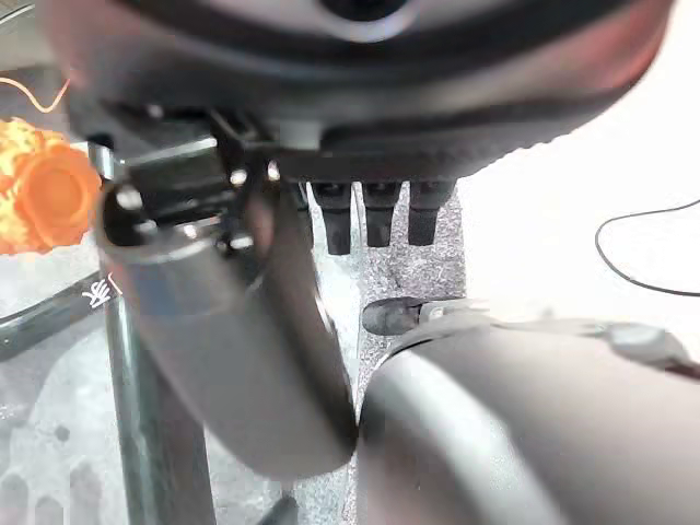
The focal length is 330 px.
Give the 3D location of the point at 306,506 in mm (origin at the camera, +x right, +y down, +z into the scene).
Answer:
(-78, 445, 629)

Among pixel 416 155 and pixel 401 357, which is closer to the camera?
pixel 416 155

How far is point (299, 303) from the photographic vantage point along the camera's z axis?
65mm

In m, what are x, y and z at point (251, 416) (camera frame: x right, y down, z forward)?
(-0.021, 0.031, 0.071)

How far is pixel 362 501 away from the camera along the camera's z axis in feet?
0.302

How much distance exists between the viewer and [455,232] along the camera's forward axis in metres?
0.612

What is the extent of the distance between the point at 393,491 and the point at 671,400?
0.066 meters

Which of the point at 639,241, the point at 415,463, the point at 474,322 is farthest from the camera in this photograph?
the point at 639,241

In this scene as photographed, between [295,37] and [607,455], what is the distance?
0.087 metres

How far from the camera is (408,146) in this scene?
0.194 ft

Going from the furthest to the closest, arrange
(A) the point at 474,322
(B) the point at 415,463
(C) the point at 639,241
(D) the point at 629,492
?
(C) the point at 639,241 > (A) the point at 474,322 > (B) the point at 415,463 > (D) the point at 629,492

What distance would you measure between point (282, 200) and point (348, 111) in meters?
0.020

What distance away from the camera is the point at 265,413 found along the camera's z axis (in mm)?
71

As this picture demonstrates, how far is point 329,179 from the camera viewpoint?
3.03 inches

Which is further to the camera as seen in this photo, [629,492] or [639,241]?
[639,241]

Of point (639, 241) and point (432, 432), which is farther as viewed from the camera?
point (639, 241)

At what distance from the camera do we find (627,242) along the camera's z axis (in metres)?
0.568

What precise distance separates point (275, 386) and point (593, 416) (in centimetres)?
6.8

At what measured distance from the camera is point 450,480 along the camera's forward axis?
7.2 centimetres

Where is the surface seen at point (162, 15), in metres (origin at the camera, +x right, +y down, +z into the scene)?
(-0.022, -0.031, 0.039)

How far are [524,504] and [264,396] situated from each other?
0.053 meters

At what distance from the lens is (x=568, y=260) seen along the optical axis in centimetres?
58.0

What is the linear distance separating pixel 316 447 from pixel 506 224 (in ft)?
2.010
